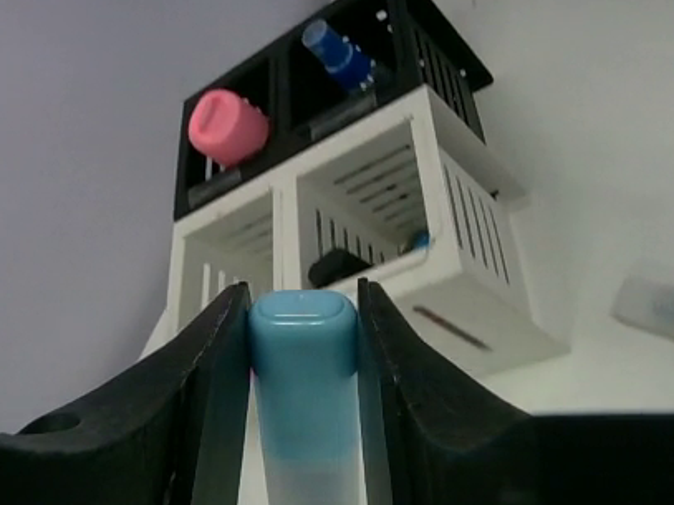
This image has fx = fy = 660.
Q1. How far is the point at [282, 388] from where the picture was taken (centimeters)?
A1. 14.8 cm.

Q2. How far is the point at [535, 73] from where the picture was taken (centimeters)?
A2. 45.2 cm.

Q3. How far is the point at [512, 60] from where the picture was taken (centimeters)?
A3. 47.0 cm.

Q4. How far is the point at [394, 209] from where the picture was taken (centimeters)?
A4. 39.2 cm.

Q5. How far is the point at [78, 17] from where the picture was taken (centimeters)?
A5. 51.4 cm.

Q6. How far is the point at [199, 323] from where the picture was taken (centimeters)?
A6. 11.7 cm.

